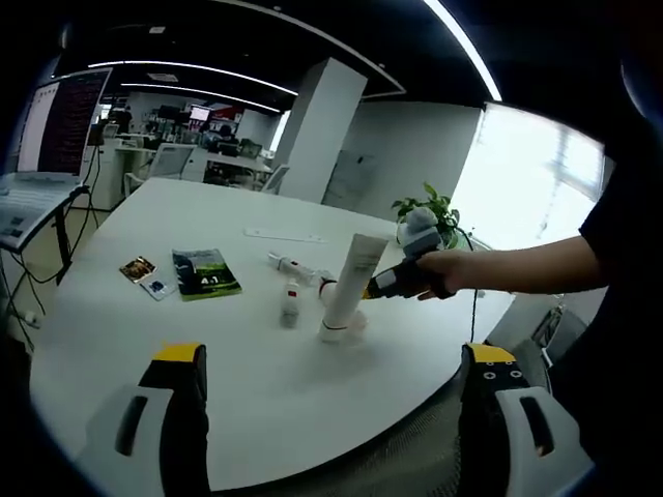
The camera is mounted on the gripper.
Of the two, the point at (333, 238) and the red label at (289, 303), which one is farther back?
the point at (333, 238)
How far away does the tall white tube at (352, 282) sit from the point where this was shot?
11.8 inches
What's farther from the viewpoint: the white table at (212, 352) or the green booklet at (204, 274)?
the green booklet
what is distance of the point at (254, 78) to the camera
144.8 inches
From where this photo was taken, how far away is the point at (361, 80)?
102.0 inches
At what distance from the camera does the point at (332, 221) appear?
43.5 inches
